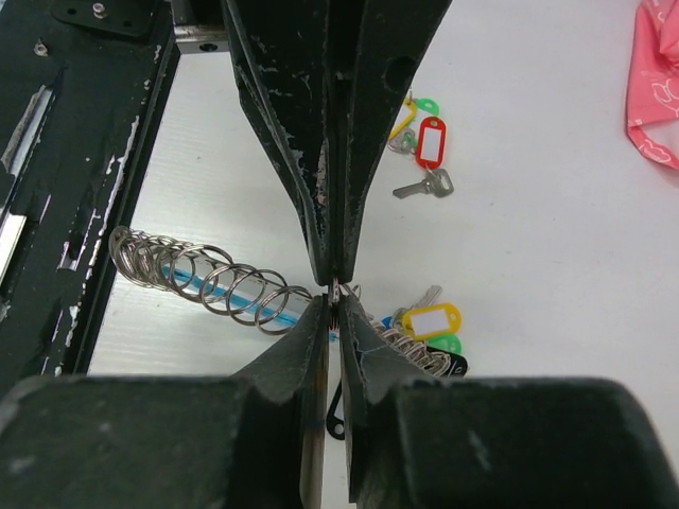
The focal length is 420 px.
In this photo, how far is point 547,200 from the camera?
1.159ft

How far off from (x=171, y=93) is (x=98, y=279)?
15.2cm

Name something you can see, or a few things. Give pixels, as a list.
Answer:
- ring [202,276]

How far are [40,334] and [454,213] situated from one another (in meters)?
0.29

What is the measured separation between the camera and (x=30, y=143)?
10.98 inches

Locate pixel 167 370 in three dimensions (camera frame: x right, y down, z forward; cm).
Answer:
(-10.6, 7.1, 25.4)

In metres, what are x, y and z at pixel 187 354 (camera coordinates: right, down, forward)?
(-0.095, 0.062, 0.259)

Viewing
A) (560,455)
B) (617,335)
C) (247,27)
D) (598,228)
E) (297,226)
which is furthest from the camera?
(598,228)

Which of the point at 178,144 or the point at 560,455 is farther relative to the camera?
the point at 178,144

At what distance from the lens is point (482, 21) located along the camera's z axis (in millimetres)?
410

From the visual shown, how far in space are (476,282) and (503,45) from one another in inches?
9.92

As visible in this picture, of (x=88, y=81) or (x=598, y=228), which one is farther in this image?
(x=598, y=228)

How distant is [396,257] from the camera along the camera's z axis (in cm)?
30.8

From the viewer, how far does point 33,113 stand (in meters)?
0.29

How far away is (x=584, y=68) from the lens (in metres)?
0.42

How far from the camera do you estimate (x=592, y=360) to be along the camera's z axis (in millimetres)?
312

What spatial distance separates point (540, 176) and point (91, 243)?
1.167ft

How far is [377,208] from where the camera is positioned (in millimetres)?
319
